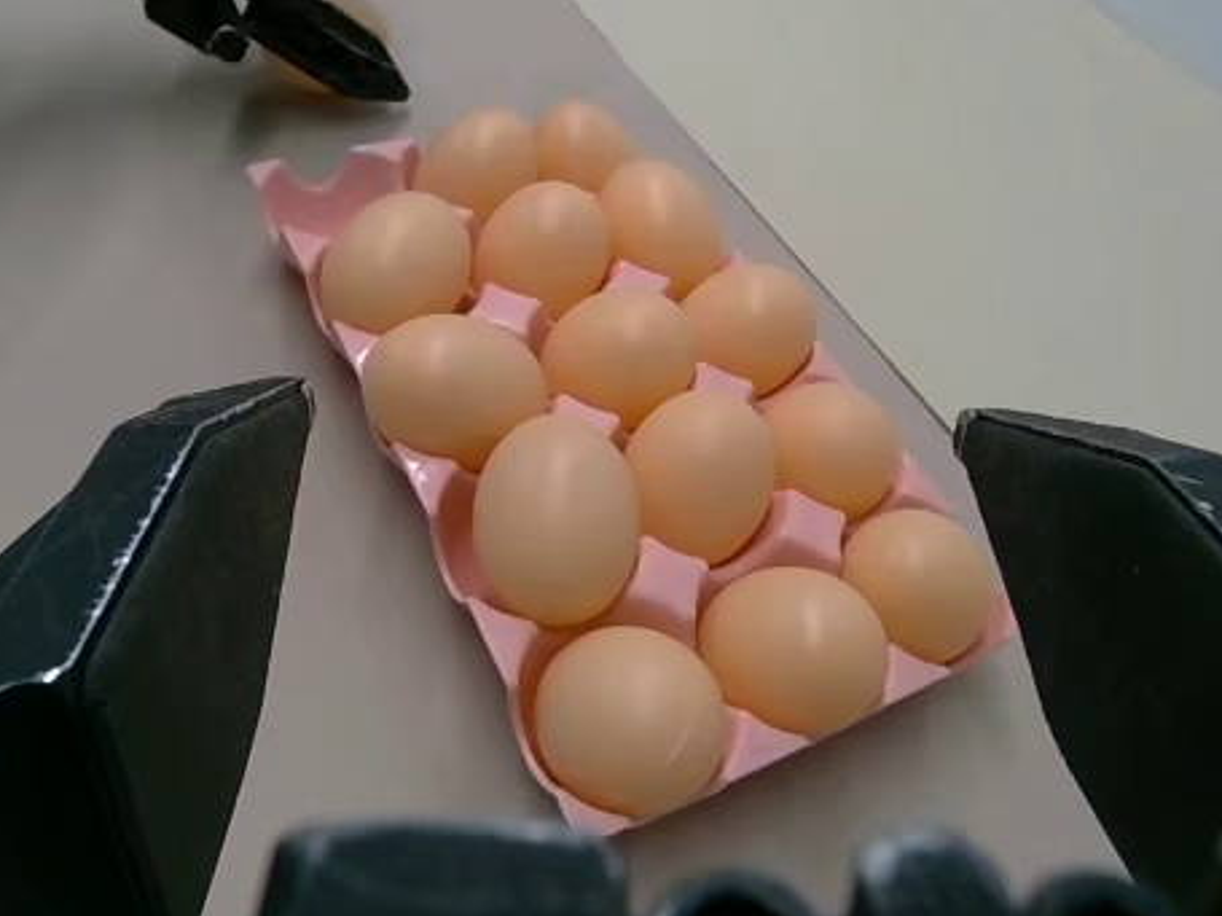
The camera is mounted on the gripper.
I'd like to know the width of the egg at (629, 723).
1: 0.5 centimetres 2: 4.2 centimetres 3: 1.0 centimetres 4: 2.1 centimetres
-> 2: 4.2 centimetres
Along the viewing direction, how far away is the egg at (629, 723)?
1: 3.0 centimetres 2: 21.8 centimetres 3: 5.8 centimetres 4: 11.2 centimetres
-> 2: 21.8 centimetres
